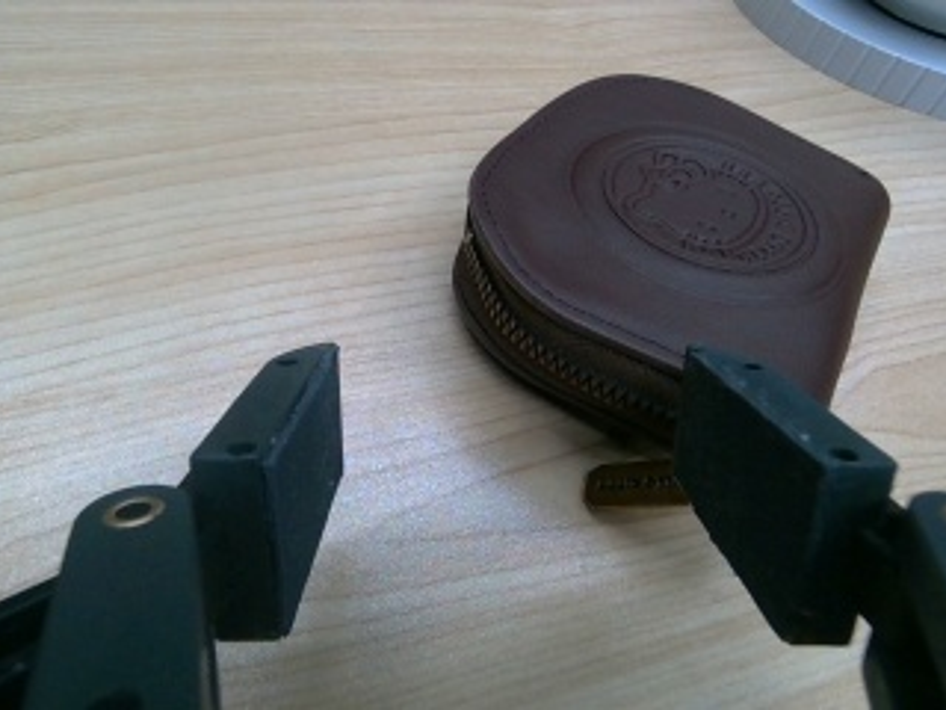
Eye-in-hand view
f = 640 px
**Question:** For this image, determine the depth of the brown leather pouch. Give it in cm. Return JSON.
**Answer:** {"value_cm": 13.8}

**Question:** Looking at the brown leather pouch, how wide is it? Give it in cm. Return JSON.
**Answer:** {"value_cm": 8.3}

